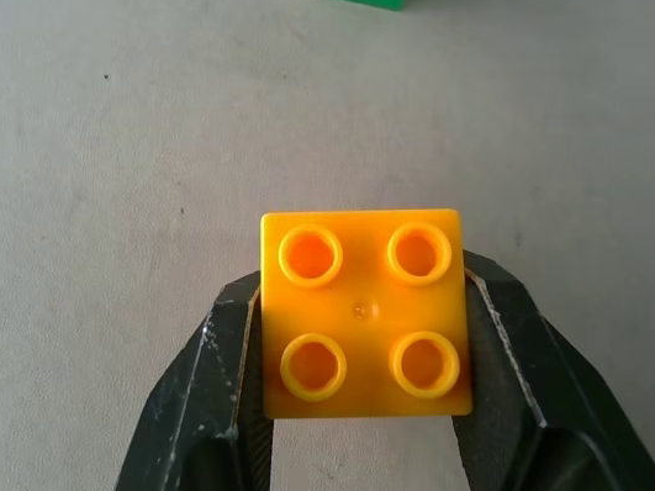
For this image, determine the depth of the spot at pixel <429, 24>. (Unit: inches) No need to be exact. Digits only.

6

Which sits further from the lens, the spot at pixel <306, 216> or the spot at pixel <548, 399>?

spot at pixel <306, 216>

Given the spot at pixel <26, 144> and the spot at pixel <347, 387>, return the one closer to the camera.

spot at pixel <347, 387>

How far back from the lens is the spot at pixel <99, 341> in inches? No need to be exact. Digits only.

4

